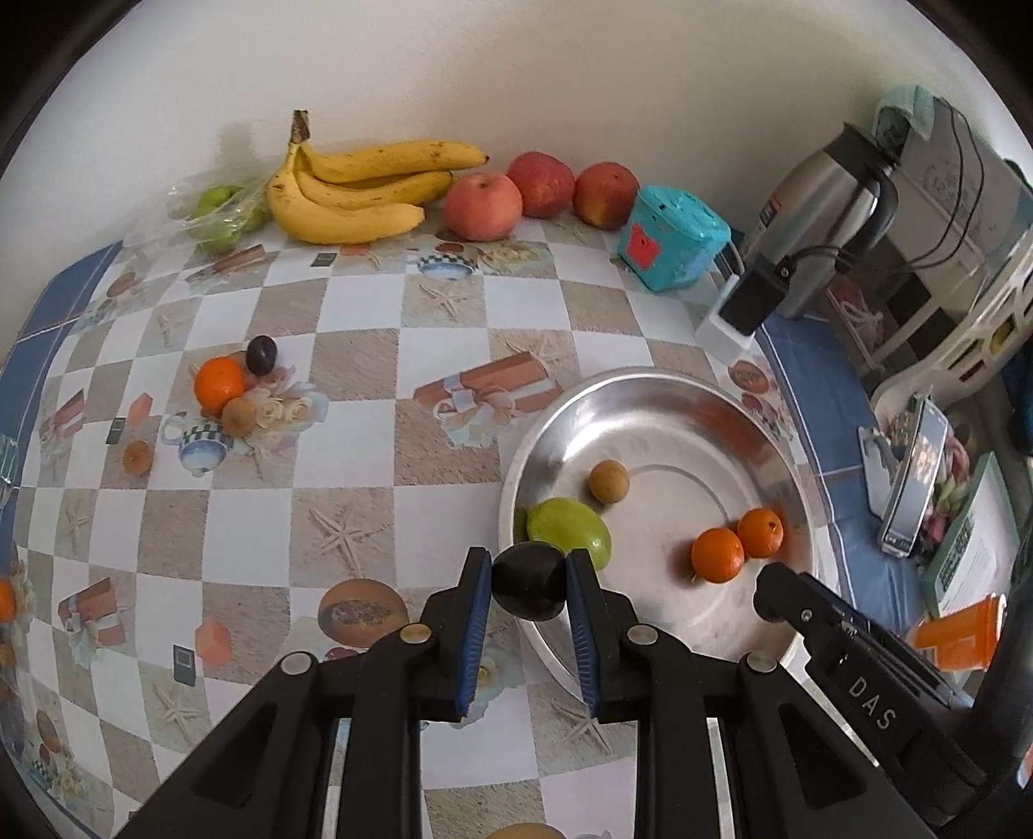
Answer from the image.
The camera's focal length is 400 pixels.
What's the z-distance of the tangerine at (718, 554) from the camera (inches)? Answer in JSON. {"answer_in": 8.7}
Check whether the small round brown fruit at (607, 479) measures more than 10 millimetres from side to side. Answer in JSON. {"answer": true}
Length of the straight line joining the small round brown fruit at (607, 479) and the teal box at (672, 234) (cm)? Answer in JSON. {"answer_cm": 23.0}
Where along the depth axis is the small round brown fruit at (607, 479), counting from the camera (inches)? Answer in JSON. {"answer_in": 9.4}
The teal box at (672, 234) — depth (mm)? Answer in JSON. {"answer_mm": 293}
